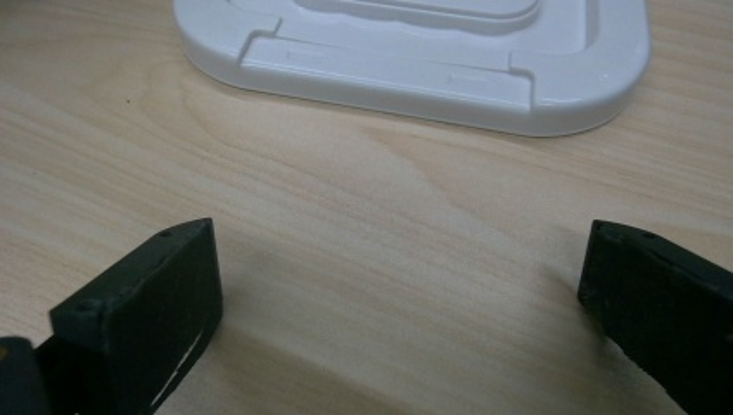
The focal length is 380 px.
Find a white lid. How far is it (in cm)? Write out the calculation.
Pixel: (521, 66)
Endpoints: (199, 68), (643, 68)
Size in pixels = 643 - 199 = 444 px
Actual size: about 14.6 cm
Depth = focal length * actual size / size in pixels = 380 * 14.6 / 444 = 12.5 cm
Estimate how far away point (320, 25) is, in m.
0.135
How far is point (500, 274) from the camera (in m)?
0.100
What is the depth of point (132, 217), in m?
0.108
